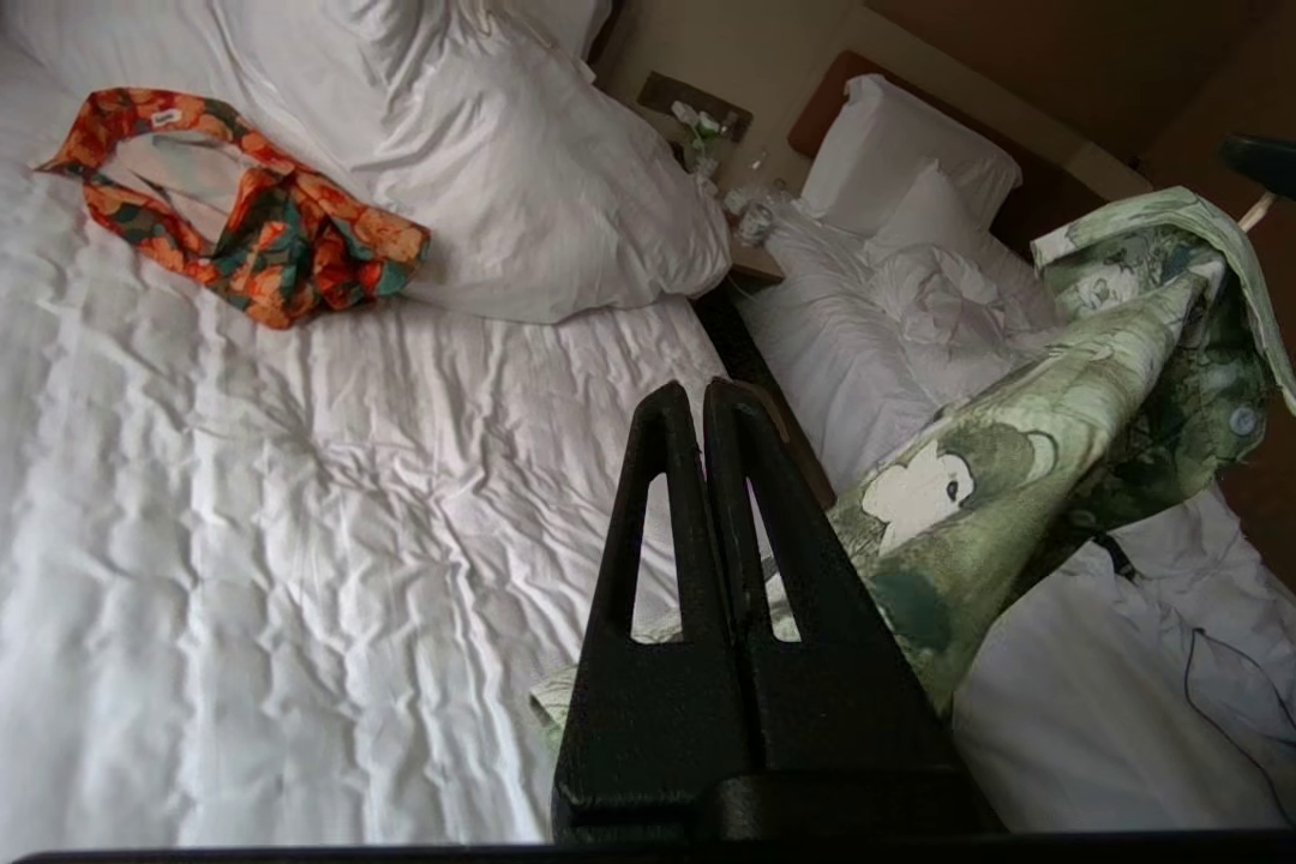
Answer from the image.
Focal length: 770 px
1. Which way does the cloth at 228,211 travel if it's shoved outward, away from the photo's middle, left or right?
left
2. If a curtain were drawn across the photo starting from the left edge, would the pillow at 891,133 be hidden before the centre is?
no
3. Is a small rightward camera yaw a good way to centre the pillow at 891,133?
yes
